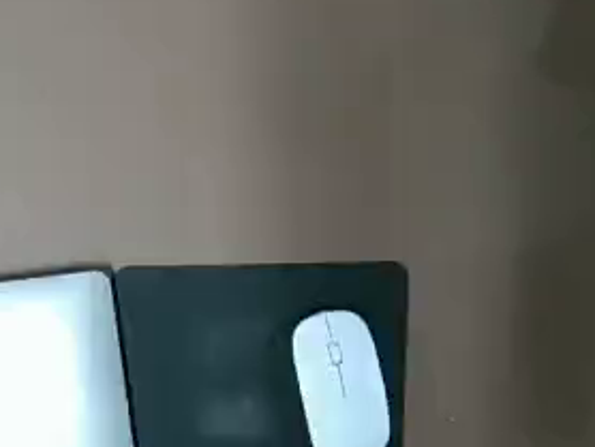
### need distance the spot at pixel 371,409 to the spot at pixel 527,413
Answer in m. A rough figure will do. Return JSON.
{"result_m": 0.12}

### Distance of the spot at pixel 371,409 from the lens, in m? A rough figure will do. Return JSON.
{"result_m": 0.60}

### distance camera the spot at pixel 155,217
Answer in m. A rough figure will do. Return JSON.
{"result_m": 0.58}

### How much distance separates the camera from the spot at pixel 285,210, in m? A rough figure will do. Return JSON.
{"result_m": 0.59}

### Camera-to-spot at pixel 240,103 range, in m? A rough figure will do. Return JSON.
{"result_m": 0.58}

### At what distance from the camera does the spot at pixel 418,411 appear, in m? A rough figure will do. Return JSON.
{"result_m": 0.63}

### camera to the spot at pixel 527,413 distance pls
Answer in m. A rough figure will do. Return JSON.
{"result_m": 0.64}

